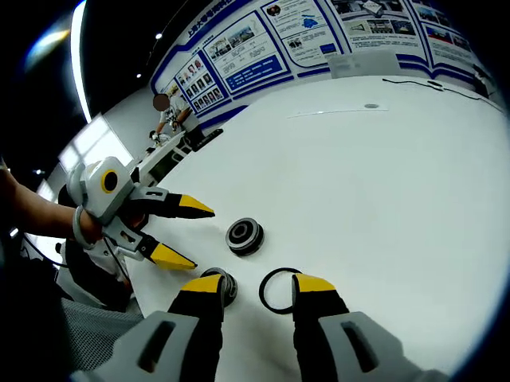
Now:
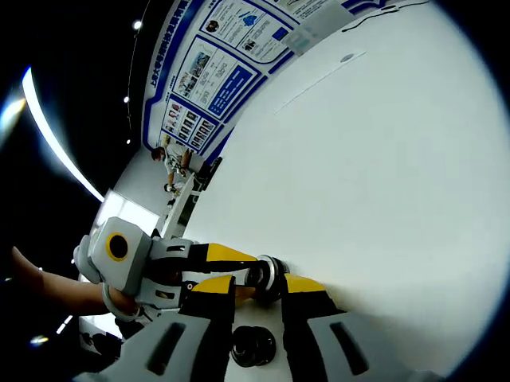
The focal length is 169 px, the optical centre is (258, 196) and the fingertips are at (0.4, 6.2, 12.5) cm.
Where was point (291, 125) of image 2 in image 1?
[298, 135]
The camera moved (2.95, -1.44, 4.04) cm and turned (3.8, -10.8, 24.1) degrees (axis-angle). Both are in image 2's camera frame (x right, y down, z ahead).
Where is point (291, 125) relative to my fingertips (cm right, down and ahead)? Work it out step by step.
In image 1: (298, 135)
Lens distortion: too large to triangulate
Depth ≈ 28.9 cm
Right of the camera ≈ 6.1 cm
Down from the camera ≈ -13.2 cm
From the fingertips = (right, down, depth) − fingertips = (6.1, -13.2, 28.9) − (0.4, 6.2, 12.5) = (5.7, -19.4, 16.4) cm
Is that point where the fingertips would close? no
